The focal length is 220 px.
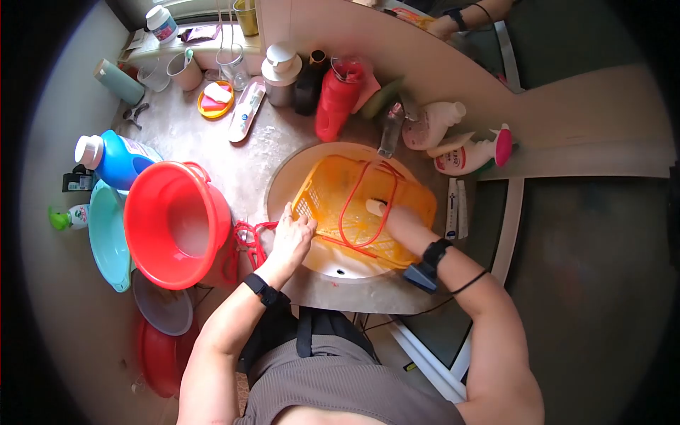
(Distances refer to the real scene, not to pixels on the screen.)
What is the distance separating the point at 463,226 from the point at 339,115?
48.8 centimetres

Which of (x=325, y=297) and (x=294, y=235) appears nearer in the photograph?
(x=294, y=235)

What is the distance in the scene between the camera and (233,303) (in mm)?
301

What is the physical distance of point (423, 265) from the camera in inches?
15.45

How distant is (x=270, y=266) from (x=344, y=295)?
0.237 meters

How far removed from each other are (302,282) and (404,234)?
26.8 centimetres

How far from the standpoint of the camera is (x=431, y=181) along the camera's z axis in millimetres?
598

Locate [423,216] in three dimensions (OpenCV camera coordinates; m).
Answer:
(0.179, -0.001, 0.534)

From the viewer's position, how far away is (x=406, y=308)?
580 millimetres

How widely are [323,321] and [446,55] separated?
0.679 m

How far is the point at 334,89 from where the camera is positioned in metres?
0.319

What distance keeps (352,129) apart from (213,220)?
0.394 metres

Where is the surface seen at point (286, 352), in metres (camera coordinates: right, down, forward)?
(-0.134, 0.272, 0.364)

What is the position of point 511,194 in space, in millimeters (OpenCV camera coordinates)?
(453, -64, 503)

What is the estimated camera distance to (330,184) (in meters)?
0.629

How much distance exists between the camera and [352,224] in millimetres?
632

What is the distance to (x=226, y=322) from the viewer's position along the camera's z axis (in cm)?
27.1

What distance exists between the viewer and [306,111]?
1.490ft

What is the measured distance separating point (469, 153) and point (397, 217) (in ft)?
0.753
